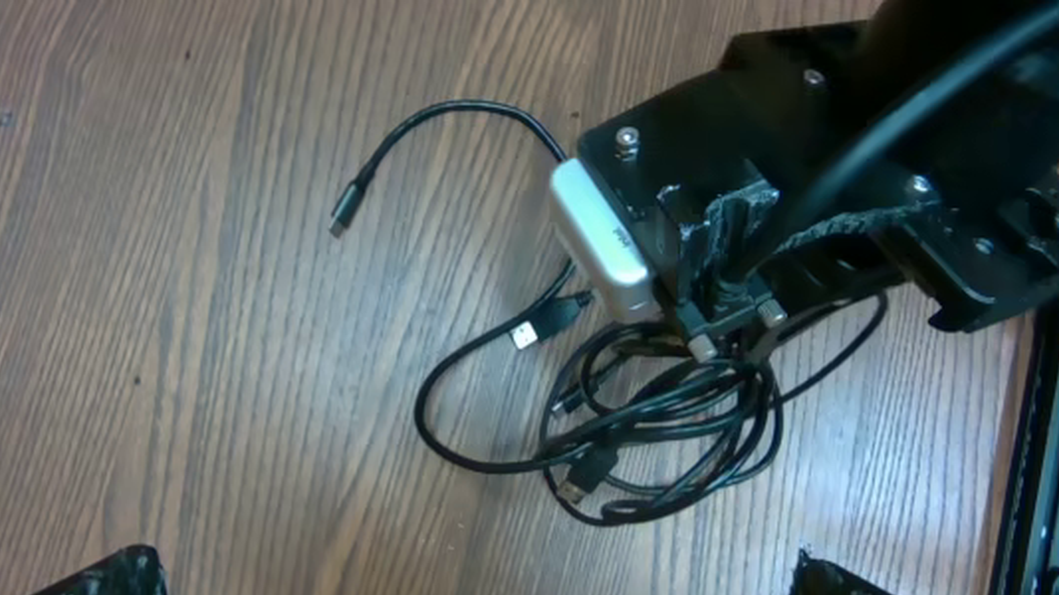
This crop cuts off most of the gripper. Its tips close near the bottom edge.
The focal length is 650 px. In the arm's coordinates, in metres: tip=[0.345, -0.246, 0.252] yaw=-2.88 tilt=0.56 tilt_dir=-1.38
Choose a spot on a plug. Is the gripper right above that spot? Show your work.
Plug: pixel (558, 314)
Spot straight below the gripper: (463, 466)
Error right in the picture ≈ 0.052 m
Error up in the picture ≈ 0.085 m
Picture right, in the arm's axes = (cos(yaw), sin(yaw)) = (cos(-2.88), sin(-2.88)) = (-0.966, -0.259)
Picture up, in the arm's axes = (-sin(yaw), cos(yaw)) = (0.259, -0.966)
Move = error right × picture right + error up × picture up = 0.052 × (-0.966, -0.259) + 0.085 × (0.259, -0.966) = (-0.028, -0.096) m
Goal = tip + move = (0.345, -0.246) + (-0.028, -0.096) = (0.317, -0.342) m
Length of the move = √((-0.028)² + (-0.096)²) = 0.100 m
Lined up (within 0.02 m)? 0.100 ≥ 0.02, so no
